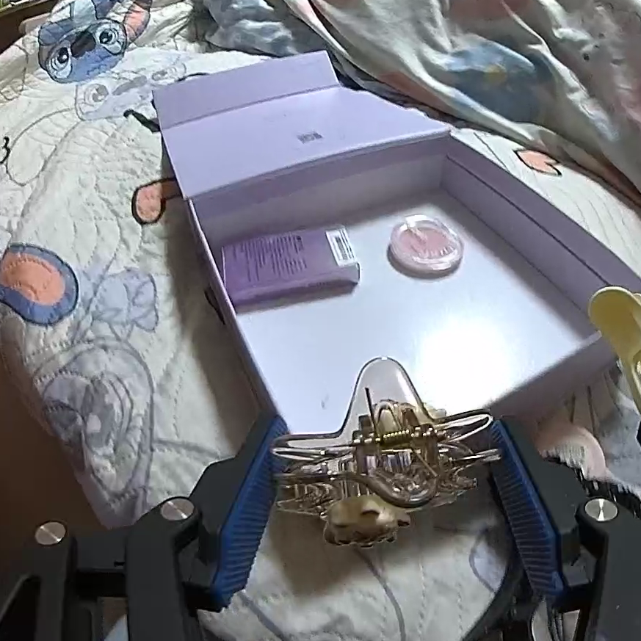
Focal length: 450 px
In a re-render with exponential distance fog, which would show stronger contrast, the wiry gold star clip or the round pink compact? Answer: the wiry gold star clip
If I want to set a napkin beside the purple packet seen at 288,268 on the side away from the wiry gold star clip, which side of the purple packet seen at 288,268 is that in the image, right or left? Answer: left
Suppose a cable pulls the purple packet seen at 288,268 and the wiry gold star clip toward the lens at the same speed. Does the wiry gold star clip arrive first? Answer: yes
Pulling the round pink compact toward the side edge of the photo it's farthest from: right or left? Answer: left
To drag the wiry gold star clip away from the purple packet seen at 288,268, should I pull it rightward in the picture? Answer: yes
If the picture were mirrored top-to-bottom, would the wiry gold star clip then sit nearer the bottom edge than the round pink compact? Answer: no
